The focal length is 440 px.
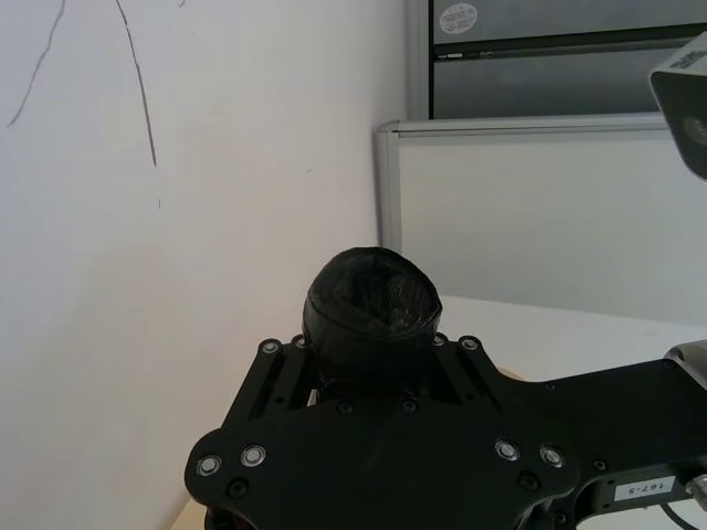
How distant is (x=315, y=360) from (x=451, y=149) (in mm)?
658

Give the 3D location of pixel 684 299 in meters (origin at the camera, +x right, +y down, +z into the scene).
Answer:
(0.571, 0.058, 0.741)

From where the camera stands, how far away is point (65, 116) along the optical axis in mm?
213

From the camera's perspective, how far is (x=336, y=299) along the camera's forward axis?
14.5 cm

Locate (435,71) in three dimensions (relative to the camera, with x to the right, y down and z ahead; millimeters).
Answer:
(158, -370, 820)

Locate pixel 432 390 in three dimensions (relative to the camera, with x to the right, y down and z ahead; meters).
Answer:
(0.027, 0.042, 0.149)

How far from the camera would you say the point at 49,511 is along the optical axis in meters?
0.233

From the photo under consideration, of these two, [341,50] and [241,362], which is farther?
[341,50]

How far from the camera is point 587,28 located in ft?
2.344

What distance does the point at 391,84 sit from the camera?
0.795 metres

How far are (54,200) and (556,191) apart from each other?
709 mm

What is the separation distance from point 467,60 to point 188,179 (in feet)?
2.187

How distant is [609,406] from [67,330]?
0.841 ft

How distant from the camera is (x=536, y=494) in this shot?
102 millimetres

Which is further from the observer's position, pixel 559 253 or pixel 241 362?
pixel 559 253

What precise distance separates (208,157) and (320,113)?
22.2cm

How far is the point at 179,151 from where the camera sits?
0.293 meters

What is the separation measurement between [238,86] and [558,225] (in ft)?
1.977

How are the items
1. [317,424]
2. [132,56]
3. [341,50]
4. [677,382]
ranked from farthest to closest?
[341,50] → [132,56] → [677,382] → [317,424]

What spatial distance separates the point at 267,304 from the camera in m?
0.445

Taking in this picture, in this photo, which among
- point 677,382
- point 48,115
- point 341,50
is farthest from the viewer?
point 341,50

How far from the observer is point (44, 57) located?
0.653 ft

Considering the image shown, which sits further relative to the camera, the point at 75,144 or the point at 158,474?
the point at 158,474
